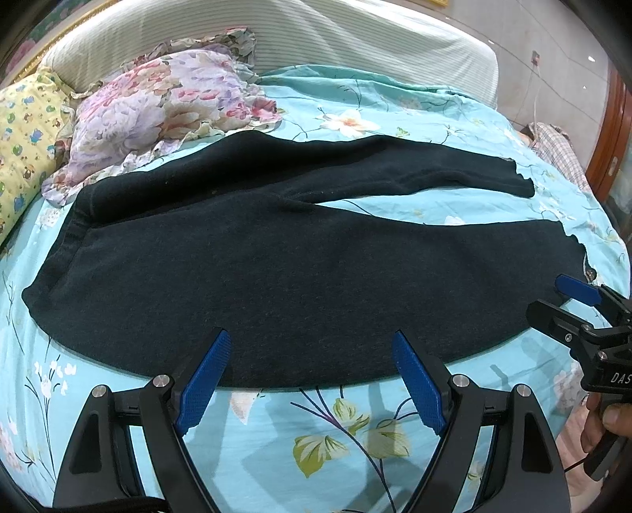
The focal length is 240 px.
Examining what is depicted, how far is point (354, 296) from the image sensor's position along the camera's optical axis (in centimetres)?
16.8

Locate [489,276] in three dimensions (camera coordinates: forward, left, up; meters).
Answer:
(0.177, -0.161, -0.010)

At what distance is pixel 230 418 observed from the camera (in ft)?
0.385

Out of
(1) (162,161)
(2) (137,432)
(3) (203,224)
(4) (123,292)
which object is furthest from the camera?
(1) (162,161)

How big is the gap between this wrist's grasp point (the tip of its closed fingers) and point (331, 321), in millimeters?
29

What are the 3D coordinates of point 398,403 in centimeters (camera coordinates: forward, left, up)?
(12.5, -5.4, -8.4)

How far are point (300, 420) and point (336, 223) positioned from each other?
0.509ft

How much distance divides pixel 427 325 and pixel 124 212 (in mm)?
313

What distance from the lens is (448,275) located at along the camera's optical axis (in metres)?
0.180

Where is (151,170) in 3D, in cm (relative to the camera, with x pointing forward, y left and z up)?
(21.0, 17.3, 10.3)

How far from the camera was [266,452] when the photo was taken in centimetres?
10.6

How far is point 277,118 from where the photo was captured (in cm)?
37.3

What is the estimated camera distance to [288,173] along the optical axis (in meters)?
0.257

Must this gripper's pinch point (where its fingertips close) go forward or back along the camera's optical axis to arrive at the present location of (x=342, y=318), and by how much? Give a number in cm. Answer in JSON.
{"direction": "forward", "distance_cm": 2.7}

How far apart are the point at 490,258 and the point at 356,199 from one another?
0.151 m

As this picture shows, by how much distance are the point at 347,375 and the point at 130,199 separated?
0.875 ft

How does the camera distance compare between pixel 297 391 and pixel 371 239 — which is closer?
pixel 297 391

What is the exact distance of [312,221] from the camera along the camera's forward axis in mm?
208

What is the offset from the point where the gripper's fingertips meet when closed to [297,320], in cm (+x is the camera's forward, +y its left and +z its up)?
(2.5, 0.8, -0.1)

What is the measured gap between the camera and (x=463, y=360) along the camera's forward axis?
14.0cm

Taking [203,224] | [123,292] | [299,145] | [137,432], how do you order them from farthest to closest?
[299,145] > [203,224] > [123,292] > [137,432]

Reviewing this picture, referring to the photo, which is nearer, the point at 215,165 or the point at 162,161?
the point at 215,165

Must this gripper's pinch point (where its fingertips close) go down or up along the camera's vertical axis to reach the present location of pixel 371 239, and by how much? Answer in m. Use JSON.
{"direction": "up", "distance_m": 0.057}

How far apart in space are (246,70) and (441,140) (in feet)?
1.332

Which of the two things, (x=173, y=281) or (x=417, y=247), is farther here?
(x=417, y=247)

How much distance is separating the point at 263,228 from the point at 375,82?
490mm

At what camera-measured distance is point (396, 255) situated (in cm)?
19.3
